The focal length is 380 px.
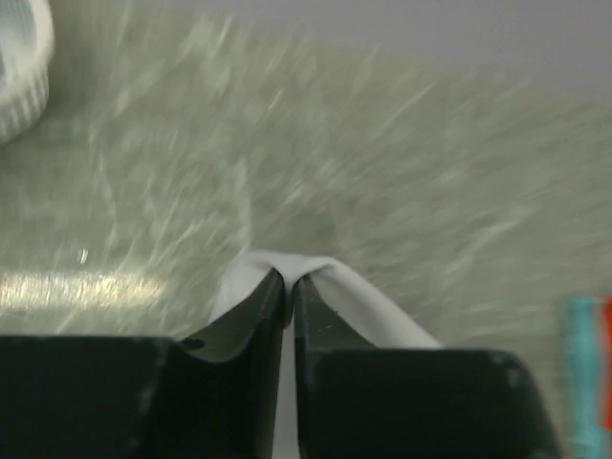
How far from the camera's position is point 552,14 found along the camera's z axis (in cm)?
42.9

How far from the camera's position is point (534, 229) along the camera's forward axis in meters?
0.50

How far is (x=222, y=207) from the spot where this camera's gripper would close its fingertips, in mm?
240

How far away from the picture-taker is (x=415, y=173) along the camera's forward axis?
1.494ft

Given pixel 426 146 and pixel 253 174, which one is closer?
pixel 253 174

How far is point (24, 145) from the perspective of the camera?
0.33 meters

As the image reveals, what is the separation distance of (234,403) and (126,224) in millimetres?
329

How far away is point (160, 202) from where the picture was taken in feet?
1.17

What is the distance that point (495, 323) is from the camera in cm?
44.9

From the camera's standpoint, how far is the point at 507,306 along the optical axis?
1.507 feet

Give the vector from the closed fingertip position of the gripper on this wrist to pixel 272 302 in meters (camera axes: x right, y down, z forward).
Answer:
(-0.003, 0.002, -0.043)

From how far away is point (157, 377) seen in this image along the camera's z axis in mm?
32

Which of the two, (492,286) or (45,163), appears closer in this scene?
(45,163)

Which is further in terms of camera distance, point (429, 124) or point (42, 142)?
point (429, 124)

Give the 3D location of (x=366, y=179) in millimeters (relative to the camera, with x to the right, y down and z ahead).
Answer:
(71, -61, 432)

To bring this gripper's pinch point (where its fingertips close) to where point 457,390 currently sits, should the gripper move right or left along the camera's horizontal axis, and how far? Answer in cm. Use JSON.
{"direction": "right", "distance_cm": 1.9}

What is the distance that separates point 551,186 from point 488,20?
0.805ft

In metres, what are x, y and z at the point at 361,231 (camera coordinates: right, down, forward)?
(0.064, 0.000, 0.417)

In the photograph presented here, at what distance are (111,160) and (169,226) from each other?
82 mm

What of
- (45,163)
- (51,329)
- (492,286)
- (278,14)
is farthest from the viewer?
(492,286)

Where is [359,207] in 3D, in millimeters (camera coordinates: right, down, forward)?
(61, -28, 421)

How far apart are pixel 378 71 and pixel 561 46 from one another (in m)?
0.24

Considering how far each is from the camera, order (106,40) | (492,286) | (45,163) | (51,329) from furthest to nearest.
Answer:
(492,286)
(106,40)
(45,163)
(51,329)

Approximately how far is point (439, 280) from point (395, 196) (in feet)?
0.36

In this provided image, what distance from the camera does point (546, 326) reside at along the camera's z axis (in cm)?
47.2

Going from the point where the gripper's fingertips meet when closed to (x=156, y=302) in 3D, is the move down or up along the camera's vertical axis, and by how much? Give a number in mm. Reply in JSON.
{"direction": "down", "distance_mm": 46}

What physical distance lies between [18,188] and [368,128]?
359 millimetres
